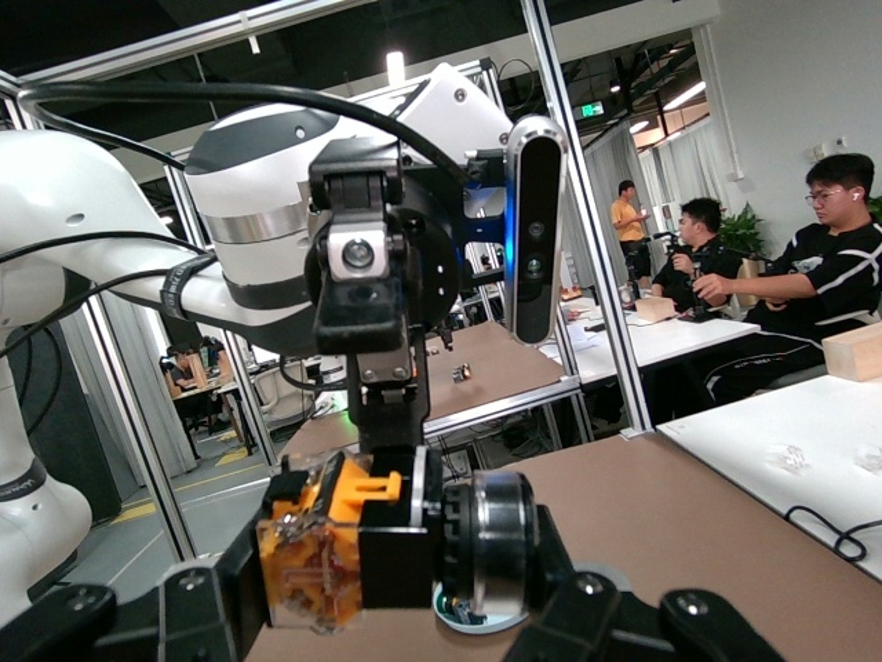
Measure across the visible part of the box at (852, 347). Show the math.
True size ≈ 12.0 cm
Edges: (852, 331), (852, 379)
Size in pixels = 379 - 331 = 48 px
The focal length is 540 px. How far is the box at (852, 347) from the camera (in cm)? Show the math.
Distance = focal length * true size / size in pixels = 540 * 12.0 / 48 = 135.0 cm
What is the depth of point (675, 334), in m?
2.292
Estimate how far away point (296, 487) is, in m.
0.129
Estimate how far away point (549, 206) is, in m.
0.207
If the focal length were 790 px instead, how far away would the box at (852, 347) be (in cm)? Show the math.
Distance = focal length * true size / size in pixels = 790 * 12.0 / 48 = 197.5 cm
